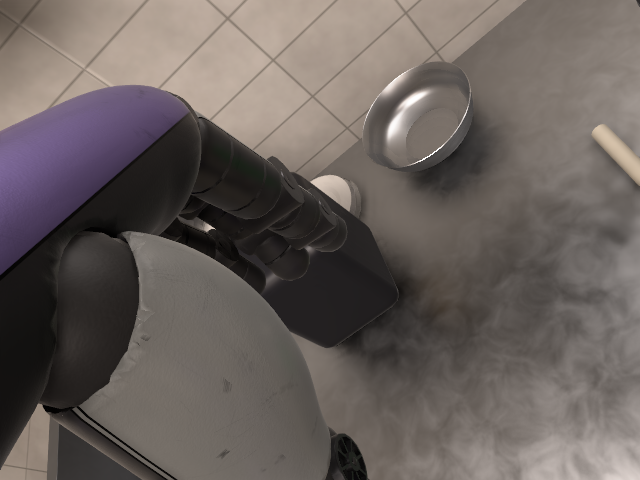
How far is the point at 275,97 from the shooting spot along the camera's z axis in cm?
149.5

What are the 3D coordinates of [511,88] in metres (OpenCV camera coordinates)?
(0.423, -0.334, 1.318)

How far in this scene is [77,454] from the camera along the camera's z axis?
1404 mm

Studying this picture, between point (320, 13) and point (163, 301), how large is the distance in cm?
135.2

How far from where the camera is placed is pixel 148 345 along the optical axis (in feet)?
0.404

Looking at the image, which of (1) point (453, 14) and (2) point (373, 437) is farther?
(1) point (453, 14)

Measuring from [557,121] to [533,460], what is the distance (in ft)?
2.156

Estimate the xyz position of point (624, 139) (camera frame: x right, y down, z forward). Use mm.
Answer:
(560, -185, 1099)

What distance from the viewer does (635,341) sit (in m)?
0.944

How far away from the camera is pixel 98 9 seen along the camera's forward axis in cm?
123.5

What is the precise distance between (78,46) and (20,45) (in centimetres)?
11.3

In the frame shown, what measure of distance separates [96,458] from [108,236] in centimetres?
148.9

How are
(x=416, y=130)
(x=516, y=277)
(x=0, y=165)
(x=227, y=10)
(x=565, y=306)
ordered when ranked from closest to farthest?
(x=0, y=165) < (x=565, y=306) < (x=516, y=277) < (x=227, y=10) < (x=416, y=130)

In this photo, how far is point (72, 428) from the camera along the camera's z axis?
129mm

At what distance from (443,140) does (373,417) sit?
2.082 feet

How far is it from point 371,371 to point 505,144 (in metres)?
0.555

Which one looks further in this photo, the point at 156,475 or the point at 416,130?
the point at 416,130

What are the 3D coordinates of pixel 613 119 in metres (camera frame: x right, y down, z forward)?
(0.555, -0.228, 1.130)

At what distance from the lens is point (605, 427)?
0.919m

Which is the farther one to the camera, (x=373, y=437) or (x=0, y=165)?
(x=373, y=437)

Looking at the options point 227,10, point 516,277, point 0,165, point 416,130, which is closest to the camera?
point 0,165

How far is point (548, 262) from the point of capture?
1091 millimetres

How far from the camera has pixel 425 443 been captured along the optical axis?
1094 millimetres
